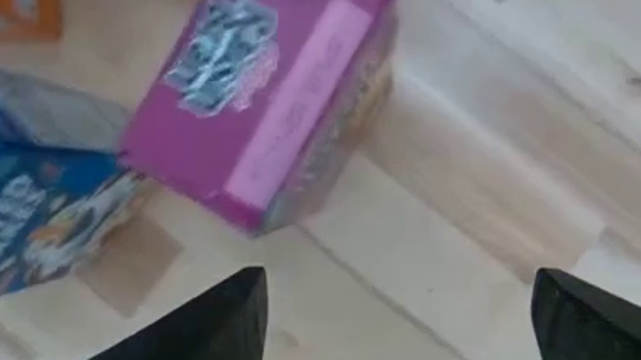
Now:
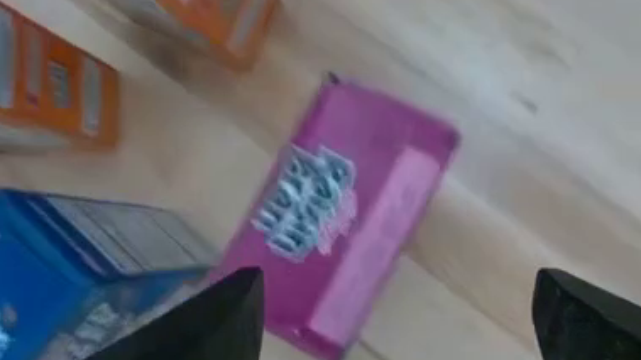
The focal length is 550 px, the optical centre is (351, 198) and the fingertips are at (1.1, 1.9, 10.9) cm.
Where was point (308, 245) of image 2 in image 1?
[223, 100]
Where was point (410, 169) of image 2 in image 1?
[336, 21]
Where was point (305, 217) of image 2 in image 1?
[221, 71]
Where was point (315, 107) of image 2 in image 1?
out of view
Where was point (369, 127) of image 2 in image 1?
out of view
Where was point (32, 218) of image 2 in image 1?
out of view
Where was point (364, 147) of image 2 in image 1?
out of view
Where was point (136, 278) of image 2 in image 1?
[54, 150]
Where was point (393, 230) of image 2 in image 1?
[318, 87]
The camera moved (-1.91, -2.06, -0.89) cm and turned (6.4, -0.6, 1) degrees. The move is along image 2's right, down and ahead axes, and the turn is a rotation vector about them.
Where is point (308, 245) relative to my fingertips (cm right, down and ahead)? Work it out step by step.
Same point in image 1: (223, 100)
Lens distortion: small
With the camera's turn undone = (223, 100) rotated by (-6.4, 0.6, -1) degrees = (230, 165)
Disparity in y = 165 - 245 = -80 px
Pixels from centre = 165 - 198 = -33 px
Depth = (focal length * move down - pixels from centre * move ahead) / disparity = (550 * (-2.06) - (-33) * (-0.89)) / (-80) = (-1133 - 29.37) / (-80) = -1162.37 / (-80) = 14.5 cm
Right of the camera = (x - centre x) * depth / focal length = (308 - 351) * 14.5 / 550 = -1.1 cm
Down from the camera = (y - centre y) * depth / focal length = (245 - 198) * 14.5 / 550 = 1.2 cm
From the fingertips = (right, down, depth) - fingertips = (-1.1, 1.2, 14.5) - (1.1, 1.9, 10.9) = (-2.2, -0.7, 3.6) cm
Between the fingers? no
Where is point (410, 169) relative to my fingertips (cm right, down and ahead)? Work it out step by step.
Same point in image 1: (336, 21)
Lens distortion: small
With the camera's turn undone = (336, 21) rotated by (-6.4, 0.6, -1) degrees = (340, 87)
Disparity in y = 87 - 169 = -82 px
Pixels from centre = 87 - 198 = -111 px
Depth = (focal length * move down - pixels from centre * move ahead) / disparity = (550 * (-2.06) - (-111) * (-0.89)) / (-82) = (-1133 - 98.79) / (-82) = -1231.79 / (-82) = 15.0 cm
Right of the camera = (x - centre x) * depth / focal length = (410 - 351) * 15.0 / 550 = 1.6 cm
Down from the camera = (y - centre y) * depth / focal length = (169 - 198) * 15.0 / 550 = -0.8 cm
From the fingertips = (right, down, depth) - fingertips = (1.6, -0.8, 15.0) - (1.1, 1.9, 10.9) = (0.5, -2.7, 4.1) cm
Between the fingers? no
